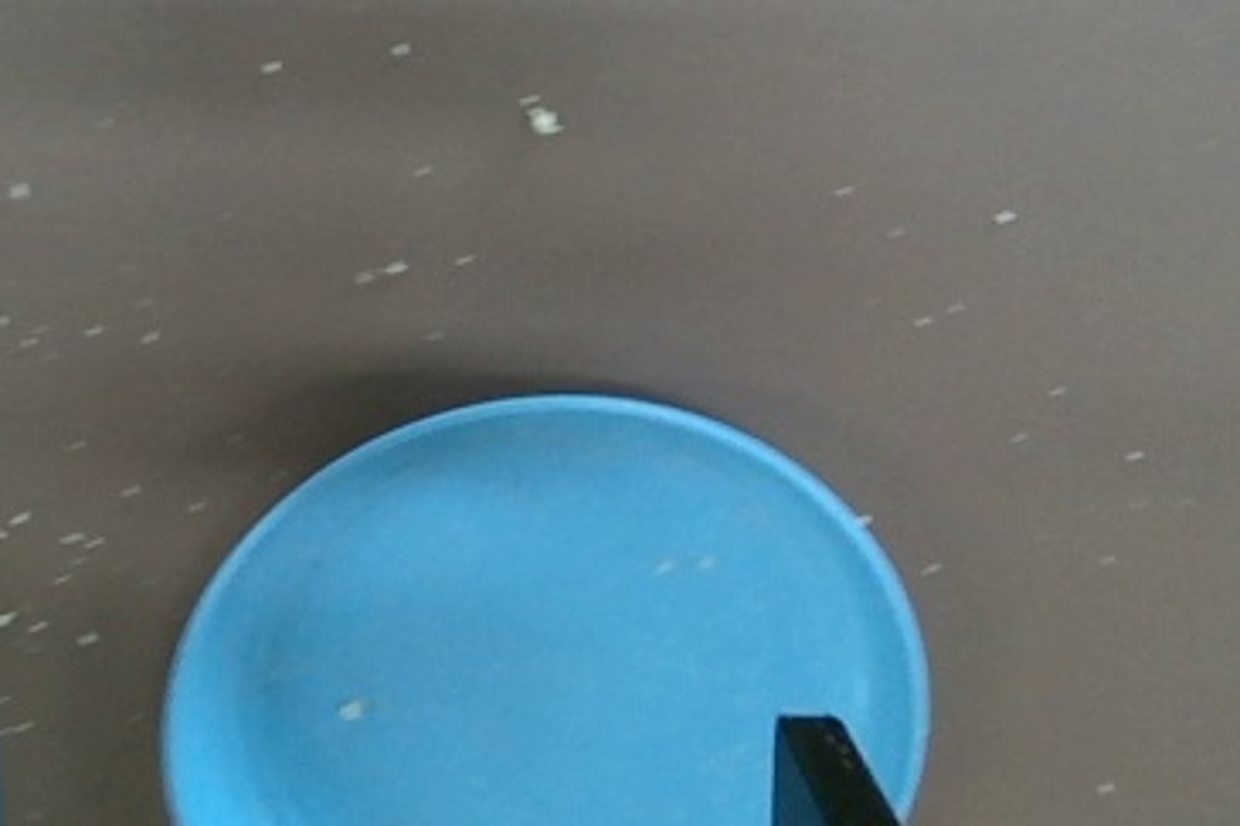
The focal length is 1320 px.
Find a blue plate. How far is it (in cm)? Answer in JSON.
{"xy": [480, 688], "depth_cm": 35.6}
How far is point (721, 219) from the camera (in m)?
0.334
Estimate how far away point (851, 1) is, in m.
0.322
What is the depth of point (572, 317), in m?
0.338
